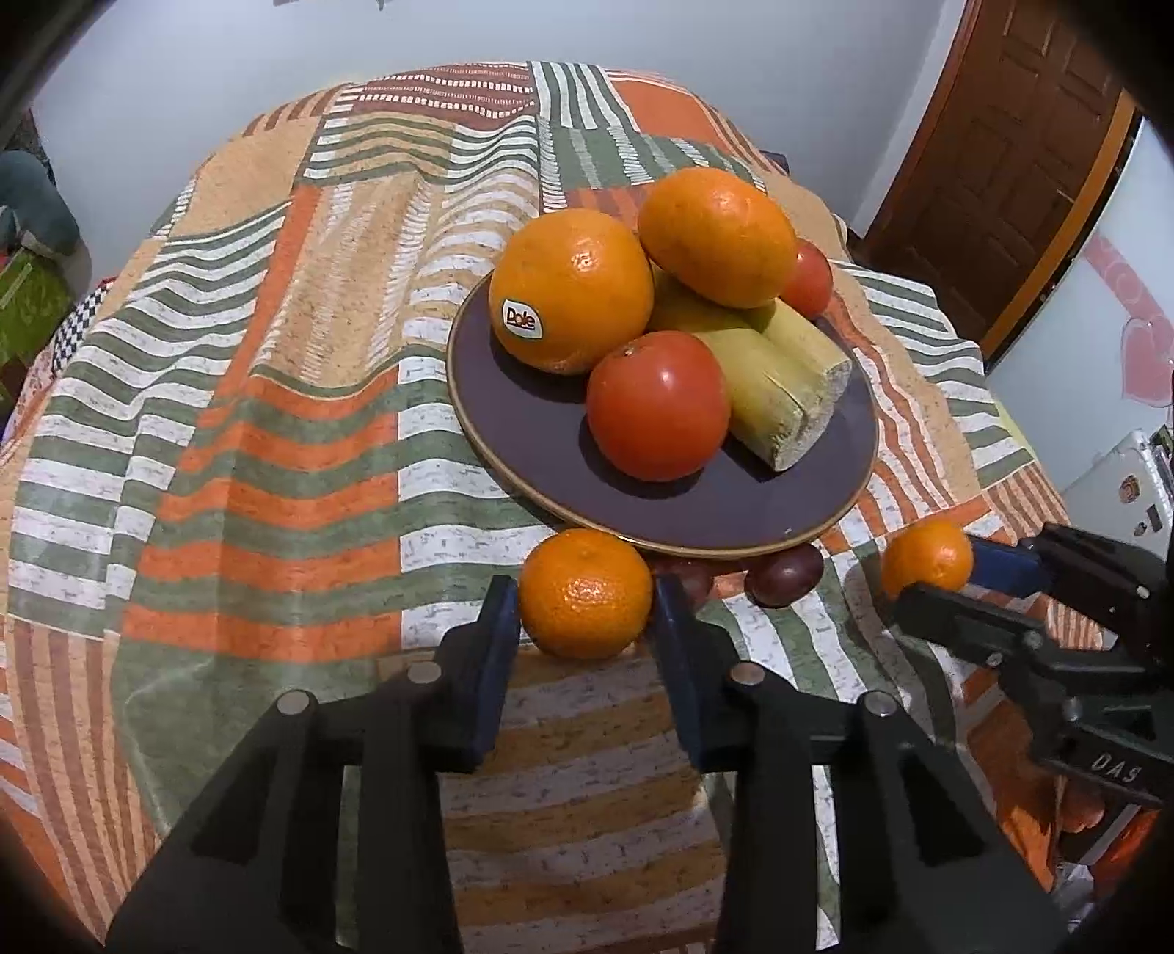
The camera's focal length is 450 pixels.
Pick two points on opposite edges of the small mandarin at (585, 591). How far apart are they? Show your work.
True span ≈ 3.4 cm
Endpoints: (580, 660), (590, 529)
Span in pixels = sqrt((590 - 580)^2 + (660 - 529)^2) = 131 px
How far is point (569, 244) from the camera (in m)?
0.140
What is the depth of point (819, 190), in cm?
143.1
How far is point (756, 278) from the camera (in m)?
0.139
